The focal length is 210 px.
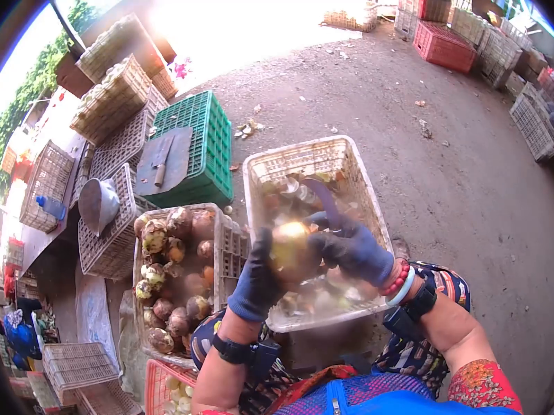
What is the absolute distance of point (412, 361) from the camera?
0.259 metres

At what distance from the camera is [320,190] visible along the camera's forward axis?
0.296 meters

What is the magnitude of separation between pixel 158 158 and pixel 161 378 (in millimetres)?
881

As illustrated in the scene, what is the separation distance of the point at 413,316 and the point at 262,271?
0.239 m

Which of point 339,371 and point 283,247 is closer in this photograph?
point 283,247

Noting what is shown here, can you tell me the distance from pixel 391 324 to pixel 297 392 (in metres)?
0.252

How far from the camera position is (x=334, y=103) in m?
1.068

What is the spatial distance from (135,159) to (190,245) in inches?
23.66

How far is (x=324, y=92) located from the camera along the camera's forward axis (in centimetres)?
111.7

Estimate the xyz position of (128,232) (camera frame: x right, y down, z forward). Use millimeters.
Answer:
(-619, 90, 728)

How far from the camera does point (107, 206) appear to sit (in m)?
0.640

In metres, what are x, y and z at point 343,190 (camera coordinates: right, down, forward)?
(0.253, -0.068, 0.782)

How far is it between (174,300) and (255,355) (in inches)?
18.15

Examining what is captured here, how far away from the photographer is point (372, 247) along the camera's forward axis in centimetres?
27.1

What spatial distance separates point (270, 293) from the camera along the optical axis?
306 mm

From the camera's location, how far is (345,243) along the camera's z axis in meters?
0.275

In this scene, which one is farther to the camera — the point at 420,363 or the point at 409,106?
the point at 409,106

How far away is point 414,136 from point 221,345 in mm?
1200

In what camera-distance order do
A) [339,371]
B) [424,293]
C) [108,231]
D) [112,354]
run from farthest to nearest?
[112,354] → [108,231] → [339,371] → [424,293]

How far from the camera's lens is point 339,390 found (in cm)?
22.2

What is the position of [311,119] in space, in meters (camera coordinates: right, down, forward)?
(0.177, -0.469, 1.049)

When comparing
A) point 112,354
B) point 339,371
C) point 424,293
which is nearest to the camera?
point 424,293

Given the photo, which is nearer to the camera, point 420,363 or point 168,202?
point 420,363
